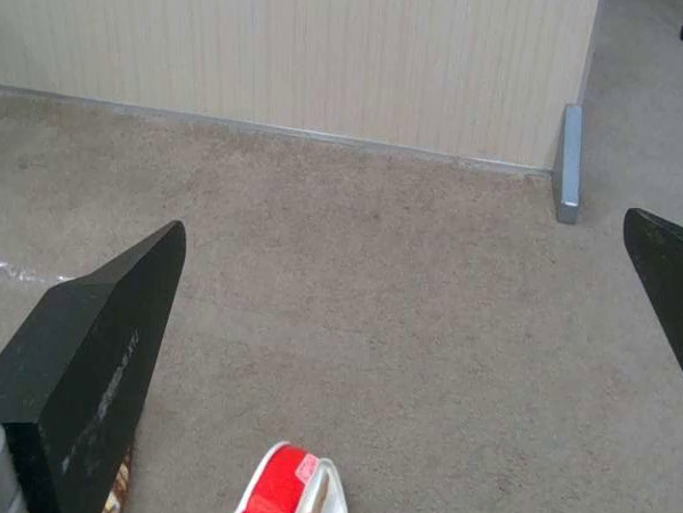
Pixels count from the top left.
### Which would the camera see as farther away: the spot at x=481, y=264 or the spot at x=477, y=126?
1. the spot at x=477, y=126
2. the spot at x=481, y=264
1

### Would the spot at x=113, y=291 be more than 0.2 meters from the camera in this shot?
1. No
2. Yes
1

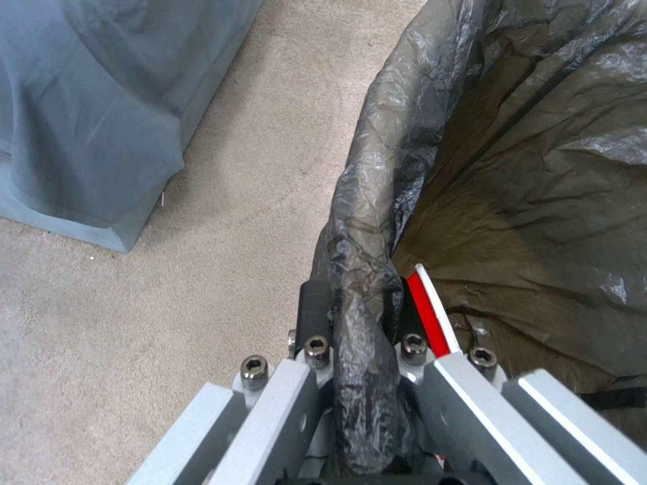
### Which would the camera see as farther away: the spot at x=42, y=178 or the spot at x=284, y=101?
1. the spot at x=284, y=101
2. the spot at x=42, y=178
1

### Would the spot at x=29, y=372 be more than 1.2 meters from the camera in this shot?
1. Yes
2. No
2

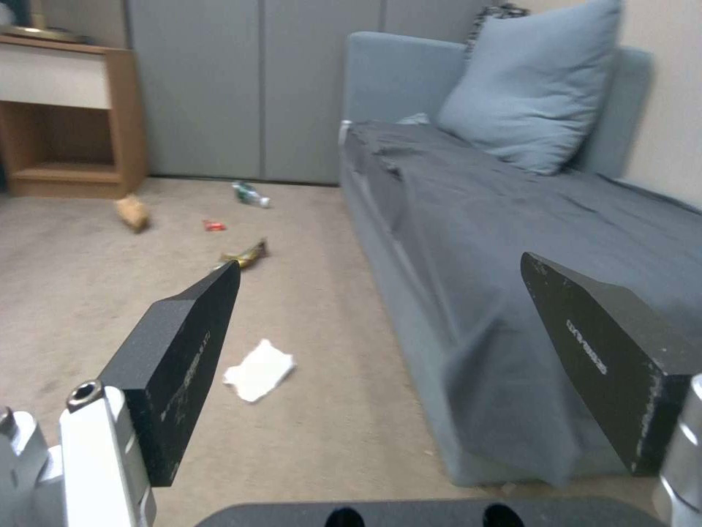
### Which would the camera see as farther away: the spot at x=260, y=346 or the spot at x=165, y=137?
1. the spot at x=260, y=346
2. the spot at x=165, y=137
2

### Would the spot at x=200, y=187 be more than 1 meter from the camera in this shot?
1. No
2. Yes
2

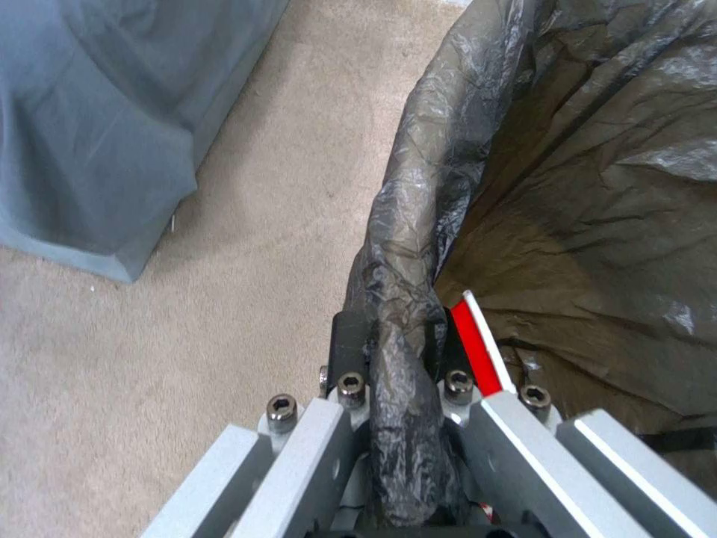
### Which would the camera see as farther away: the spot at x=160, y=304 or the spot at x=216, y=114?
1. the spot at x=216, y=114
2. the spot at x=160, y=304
1

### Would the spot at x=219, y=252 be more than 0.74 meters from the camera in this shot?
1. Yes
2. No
2

